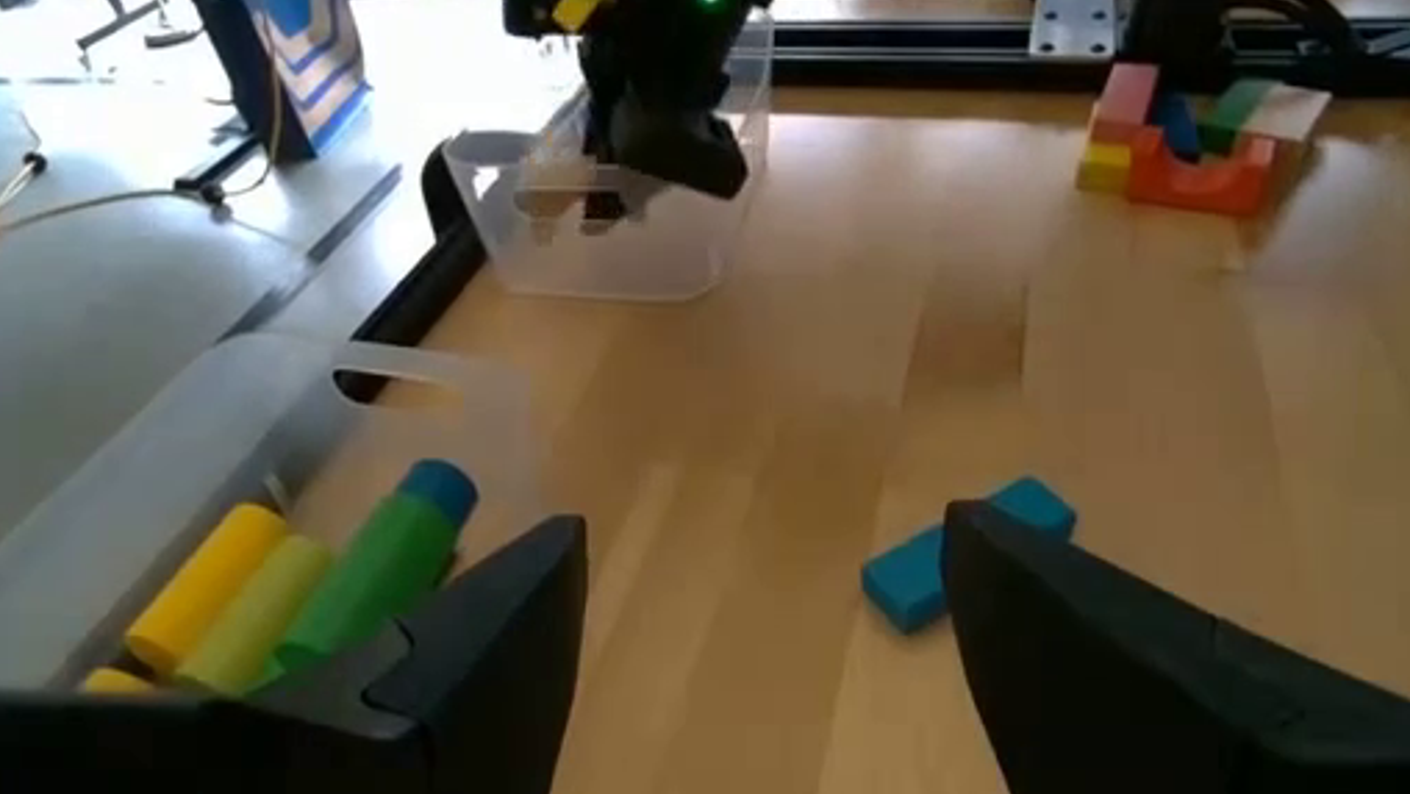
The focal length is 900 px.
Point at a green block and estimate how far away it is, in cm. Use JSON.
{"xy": [1236, 104], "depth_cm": 49.5}
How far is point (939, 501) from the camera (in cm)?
34.2
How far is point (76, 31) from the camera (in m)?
3.562
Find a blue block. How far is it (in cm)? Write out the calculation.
Position in the image: (903, 576)
Opposite edges: (897, 548), (936, 619)
Size in pixels = √((936 - 897)² + (619 - 548)²) = 81 px
Real size ≈ 2.6 cm
Depth = focal length × real size / size in pixels = 900 × 2.6 / 81 = 28.9 cm
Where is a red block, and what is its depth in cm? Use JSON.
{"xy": [1225, 187], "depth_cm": 44.6}
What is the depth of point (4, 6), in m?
3.679
